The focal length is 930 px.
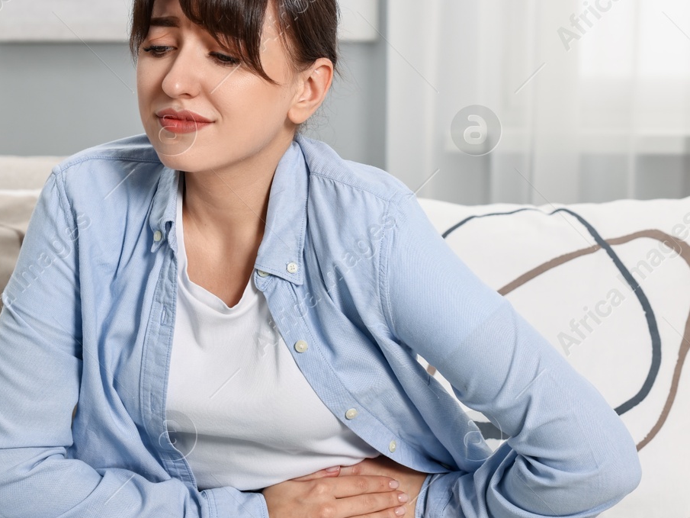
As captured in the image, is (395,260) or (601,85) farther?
(601,85)

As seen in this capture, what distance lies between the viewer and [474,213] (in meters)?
1.34

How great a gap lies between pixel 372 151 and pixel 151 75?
1.47 meters

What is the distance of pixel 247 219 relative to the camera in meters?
0.97

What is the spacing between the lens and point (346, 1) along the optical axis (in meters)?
2.22

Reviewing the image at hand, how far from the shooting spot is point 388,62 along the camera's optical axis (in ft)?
7.23

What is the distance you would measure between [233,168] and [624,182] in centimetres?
130

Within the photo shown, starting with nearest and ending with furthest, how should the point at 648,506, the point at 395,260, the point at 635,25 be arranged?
the point at 395,260 < the point at 648,506 < the point at 635,25

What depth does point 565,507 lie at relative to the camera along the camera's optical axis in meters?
0.87

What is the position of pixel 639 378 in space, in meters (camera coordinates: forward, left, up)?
(1.21, -0.38, -0.15)

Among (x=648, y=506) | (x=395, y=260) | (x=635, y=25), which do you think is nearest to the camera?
(x=395, y=260)

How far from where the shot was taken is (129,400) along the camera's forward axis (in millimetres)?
936

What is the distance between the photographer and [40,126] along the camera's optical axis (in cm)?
250

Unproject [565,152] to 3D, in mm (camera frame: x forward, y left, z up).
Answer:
(2040, -478, 230)

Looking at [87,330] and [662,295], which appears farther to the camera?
[662,295]

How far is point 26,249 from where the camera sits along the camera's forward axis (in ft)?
3.11

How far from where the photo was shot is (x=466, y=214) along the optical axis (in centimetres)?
134

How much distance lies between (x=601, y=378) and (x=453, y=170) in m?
1.03

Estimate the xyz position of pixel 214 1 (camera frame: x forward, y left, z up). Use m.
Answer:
(0.85, 0.12, 0.23)

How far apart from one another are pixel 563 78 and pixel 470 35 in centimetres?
23

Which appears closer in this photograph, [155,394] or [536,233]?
[155,394]

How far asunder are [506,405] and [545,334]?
39cm

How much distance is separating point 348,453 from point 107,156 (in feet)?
1.34
